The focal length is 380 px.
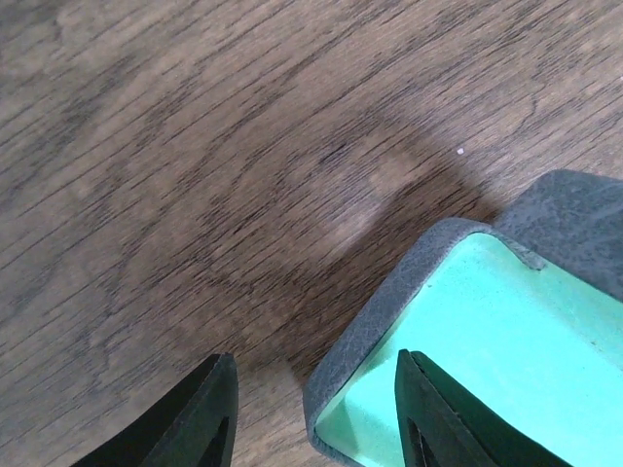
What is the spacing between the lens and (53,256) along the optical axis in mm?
88

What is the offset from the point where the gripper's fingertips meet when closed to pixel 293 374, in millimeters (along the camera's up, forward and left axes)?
(-3, 9, 7)

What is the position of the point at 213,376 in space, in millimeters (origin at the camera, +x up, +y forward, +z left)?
(-29, 79, 21)

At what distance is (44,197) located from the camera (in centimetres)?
8.5

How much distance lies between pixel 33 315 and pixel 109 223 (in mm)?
30

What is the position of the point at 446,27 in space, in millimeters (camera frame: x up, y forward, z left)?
(49, 88, -31)

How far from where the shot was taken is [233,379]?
94mm

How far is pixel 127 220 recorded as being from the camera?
0.290ft

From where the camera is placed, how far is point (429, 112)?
9.3 centimetres

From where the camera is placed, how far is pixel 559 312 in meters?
0.116

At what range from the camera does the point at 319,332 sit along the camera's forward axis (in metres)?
0.102

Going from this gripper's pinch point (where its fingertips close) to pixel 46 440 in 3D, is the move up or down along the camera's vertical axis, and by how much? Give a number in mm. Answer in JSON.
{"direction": "down", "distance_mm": 18}

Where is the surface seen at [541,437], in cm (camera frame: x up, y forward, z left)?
(-6.5, 12.1, -7.3)

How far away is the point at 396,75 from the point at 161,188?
6.1 centimetres

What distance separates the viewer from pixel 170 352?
0.097 m

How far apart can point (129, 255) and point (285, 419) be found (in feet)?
0.202

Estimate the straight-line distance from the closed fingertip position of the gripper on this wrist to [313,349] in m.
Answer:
0.009

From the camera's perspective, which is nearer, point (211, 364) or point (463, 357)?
point (211, 364)

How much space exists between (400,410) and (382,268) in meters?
0.035

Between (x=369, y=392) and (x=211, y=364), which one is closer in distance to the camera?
(x=211, y=364)

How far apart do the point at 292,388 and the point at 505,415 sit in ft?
0.222

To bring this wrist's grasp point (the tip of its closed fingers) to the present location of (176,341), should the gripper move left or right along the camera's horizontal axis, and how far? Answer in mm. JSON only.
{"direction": "left", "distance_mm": 36}

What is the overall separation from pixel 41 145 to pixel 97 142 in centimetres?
1.2

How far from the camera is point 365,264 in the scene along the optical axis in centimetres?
9.9
